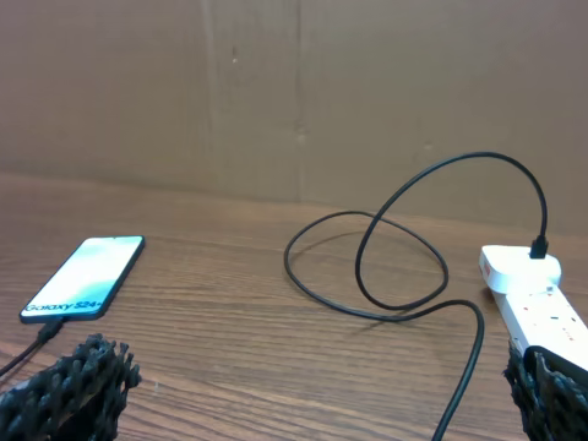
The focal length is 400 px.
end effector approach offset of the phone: 0.259 m
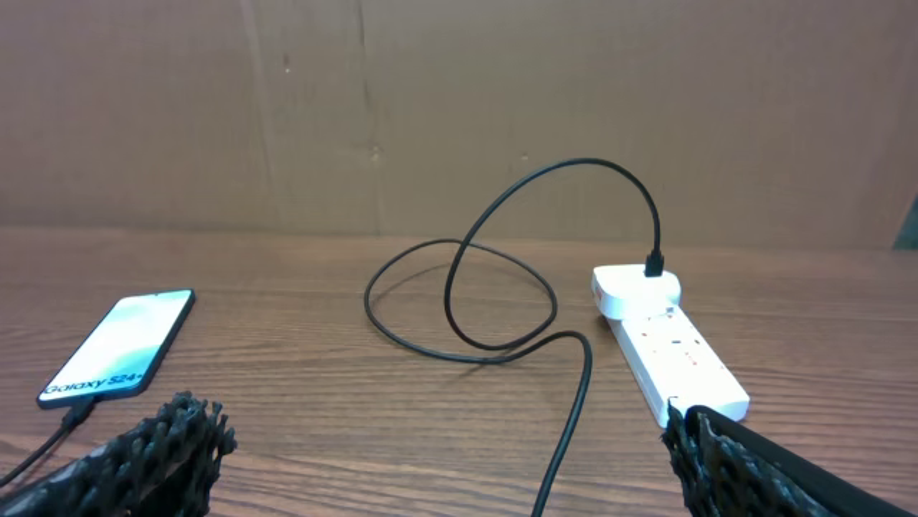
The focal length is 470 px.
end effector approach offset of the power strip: 0.200 m
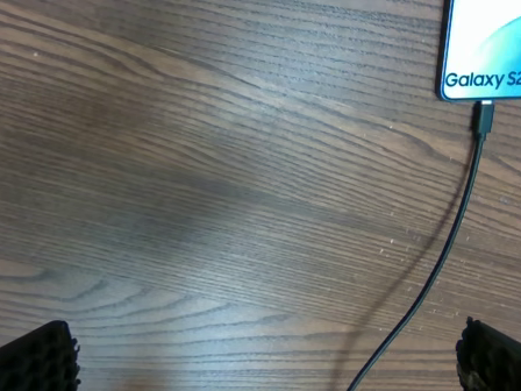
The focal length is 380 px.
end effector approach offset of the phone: 0.201 m
